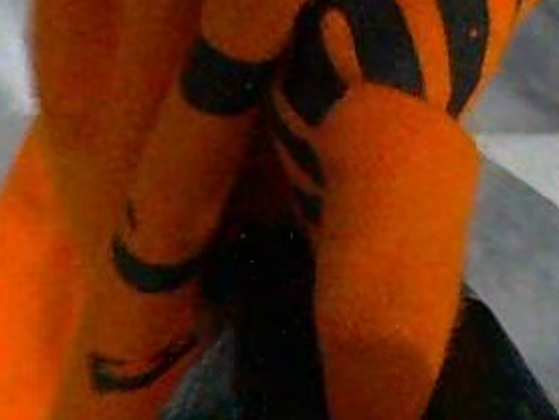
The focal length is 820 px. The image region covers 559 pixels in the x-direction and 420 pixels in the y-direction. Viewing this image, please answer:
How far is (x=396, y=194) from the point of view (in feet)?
0.201

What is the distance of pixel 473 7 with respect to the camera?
6.8 cm

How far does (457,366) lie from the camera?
2.49 inches

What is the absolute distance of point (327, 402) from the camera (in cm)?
6.2

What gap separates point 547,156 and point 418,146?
0.834 m

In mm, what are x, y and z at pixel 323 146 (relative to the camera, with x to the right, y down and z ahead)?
(3, -5, 64)

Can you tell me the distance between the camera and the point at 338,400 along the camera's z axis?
2.41 inches

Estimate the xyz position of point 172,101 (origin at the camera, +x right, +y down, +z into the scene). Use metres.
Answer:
(-0.009, -0.009, 0.072)

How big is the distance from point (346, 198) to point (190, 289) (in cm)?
2.5

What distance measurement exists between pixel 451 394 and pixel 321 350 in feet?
0.034

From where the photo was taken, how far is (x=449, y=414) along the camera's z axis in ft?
0.198

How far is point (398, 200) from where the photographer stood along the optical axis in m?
0.061

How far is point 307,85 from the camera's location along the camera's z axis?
0.212ft

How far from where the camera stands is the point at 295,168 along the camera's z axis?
0.216 ft

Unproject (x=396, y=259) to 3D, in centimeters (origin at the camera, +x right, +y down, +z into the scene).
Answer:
(0.9, 0.4, 6.1)
